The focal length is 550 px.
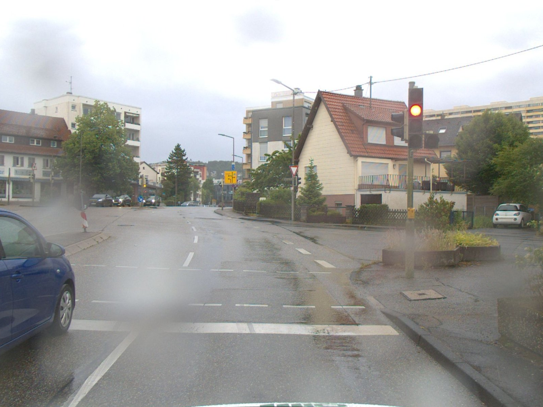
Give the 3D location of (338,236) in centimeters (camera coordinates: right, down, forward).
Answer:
(274, 126, 2218)

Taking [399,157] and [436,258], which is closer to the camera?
[436,258]

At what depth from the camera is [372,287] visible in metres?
9.50

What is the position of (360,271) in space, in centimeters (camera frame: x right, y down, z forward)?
(182, 132, 1120)

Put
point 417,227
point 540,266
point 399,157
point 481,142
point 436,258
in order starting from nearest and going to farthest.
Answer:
point 540,266 < point 436,258 < point 417,227 < point 399,157 < point 481,142

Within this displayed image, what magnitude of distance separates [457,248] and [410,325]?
5.47m

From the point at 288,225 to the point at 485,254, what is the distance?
18136 mm

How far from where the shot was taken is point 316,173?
37.3 metres

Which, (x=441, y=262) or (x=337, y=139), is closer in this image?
(x=441, y=262)

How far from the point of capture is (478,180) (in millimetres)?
45002

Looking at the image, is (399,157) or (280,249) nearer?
(280,249)

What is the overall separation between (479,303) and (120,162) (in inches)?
2934

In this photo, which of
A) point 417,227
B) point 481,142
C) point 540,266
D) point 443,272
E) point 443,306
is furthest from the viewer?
point 481,142

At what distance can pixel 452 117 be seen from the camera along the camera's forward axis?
63378 millimetres

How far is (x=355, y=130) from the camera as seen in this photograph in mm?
39050

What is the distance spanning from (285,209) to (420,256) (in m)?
26.3

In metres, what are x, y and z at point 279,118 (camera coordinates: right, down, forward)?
(1.04, -10.11, 68.17)

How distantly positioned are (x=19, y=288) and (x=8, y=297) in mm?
232

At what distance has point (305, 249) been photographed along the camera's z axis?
16.6 meters

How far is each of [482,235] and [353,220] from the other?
20.9 metres

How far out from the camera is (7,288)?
15.0 feet

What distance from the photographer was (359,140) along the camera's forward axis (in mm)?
38433

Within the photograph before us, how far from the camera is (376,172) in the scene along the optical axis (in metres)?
38.3
